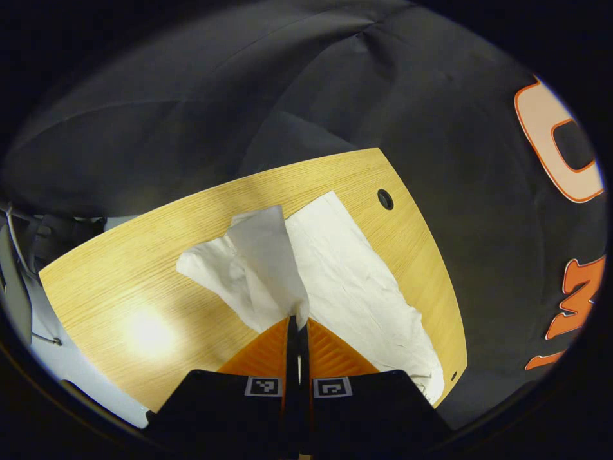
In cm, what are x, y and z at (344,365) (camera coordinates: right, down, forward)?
(2.0, 7.5, 7.9)

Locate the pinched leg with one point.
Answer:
(260, 256)

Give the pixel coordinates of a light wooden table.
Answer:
(131, 282)

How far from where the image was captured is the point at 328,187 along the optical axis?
39.2 cm

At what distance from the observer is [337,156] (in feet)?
1.470

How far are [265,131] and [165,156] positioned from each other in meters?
0.305

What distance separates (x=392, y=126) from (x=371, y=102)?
0.315ft

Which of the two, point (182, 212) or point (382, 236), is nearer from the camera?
point (182, 212)

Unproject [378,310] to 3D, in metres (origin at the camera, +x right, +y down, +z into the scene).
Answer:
(0.140, 0.173, 0.348)

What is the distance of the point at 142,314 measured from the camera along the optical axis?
0.539 feet

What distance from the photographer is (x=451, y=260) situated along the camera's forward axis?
0.521m

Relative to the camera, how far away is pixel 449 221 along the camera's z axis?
479 millimetres

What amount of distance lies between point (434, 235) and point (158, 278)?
2.208 feet

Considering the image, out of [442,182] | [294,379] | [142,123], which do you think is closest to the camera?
[294,379]

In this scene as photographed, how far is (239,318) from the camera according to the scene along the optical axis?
0.739ft

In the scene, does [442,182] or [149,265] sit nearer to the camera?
[149,265]

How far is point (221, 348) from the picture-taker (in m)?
0.198

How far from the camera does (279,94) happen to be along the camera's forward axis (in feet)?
1.364

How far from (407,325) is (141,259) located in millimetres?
503
